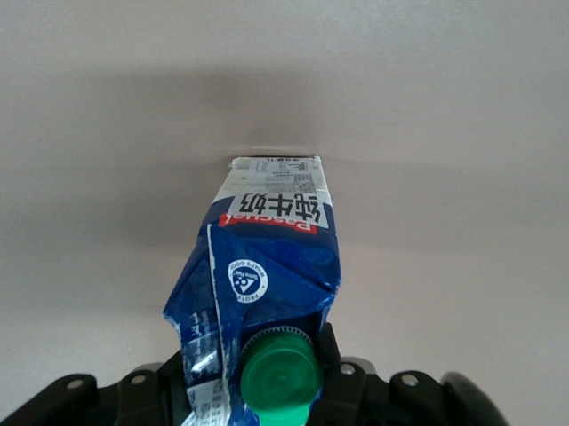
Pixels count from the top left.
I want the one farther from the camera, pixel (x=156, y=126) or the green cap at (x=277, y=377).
Pixel (x=156, y=126)
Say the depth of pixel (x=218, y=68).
About 267 millimeters
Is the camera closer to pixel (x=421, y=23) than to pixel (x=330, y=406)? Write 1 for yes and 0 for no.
0
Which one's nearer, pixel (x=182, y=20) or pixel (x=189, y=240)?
Pixel (x=182, y=20)
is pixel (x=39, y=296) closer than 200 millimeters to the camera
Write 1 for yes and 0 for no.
0
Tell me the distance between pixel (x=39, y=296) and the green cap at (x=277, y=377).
About 358 millimeters
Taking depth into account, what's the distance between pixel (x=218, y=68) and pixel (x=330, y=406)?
About 250 millimeters
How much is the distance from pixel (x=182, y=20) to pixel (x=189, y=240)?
About 190 millimeters
